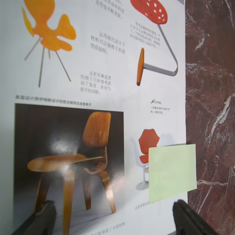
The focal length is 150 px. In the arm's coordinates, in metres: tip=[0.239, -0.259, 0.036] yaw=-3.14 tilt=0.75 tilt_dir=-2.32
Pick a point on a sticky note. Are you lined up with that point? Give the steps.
Sticky note: at (171, 171)
Where the gripper would land, going straight down: (98, 193)
Gap right in the picture ≈ 0.091 m
Gap up in the picture ≈ 0.003 m
Picture right, in the arm's axes = (cos(yaw), sin(yaw)) = (cos(-3.14), sin(-3.14)) = (-1.000, -0.002)
Picture up, in the arm's axes = (-sin(yaw), cos(yaw)) = (0.002, -1.000)
Move = gap right × picture right + gap up × picture up = 0.091 × (-1.000, -0.002) + 0.003 × (0.002, -1.000) = (-0.091, -0.003) m
New position = tip + move = (0.239, -0.259) + (-0.091, -0.003) = (0.148, -0.262) m
Distance to move = √((-0.091)² + (-0.003)²) = 0.091 m
Lined up (within 0.02 m)? 0.091 ≥ 0.02, so no
